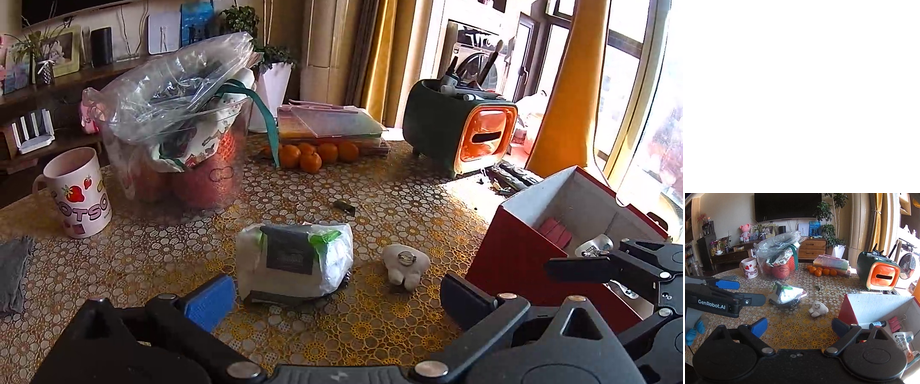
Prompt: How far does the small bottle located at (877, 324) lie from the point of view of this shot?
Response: 0.24 meters.

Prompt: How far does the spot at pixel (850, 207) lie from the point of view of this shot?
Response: 1.18 meters.

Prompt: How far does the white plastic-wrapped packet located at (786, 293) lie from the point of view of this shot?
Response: 0.30 meters.

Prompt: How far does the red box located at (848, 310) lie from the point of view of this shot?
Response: 0.20 meters.

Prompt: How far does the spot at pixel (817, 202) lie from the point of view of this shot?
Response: 1.29 meters.

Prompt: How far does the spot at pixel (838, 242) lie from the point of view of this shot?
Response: 1.47 meters.

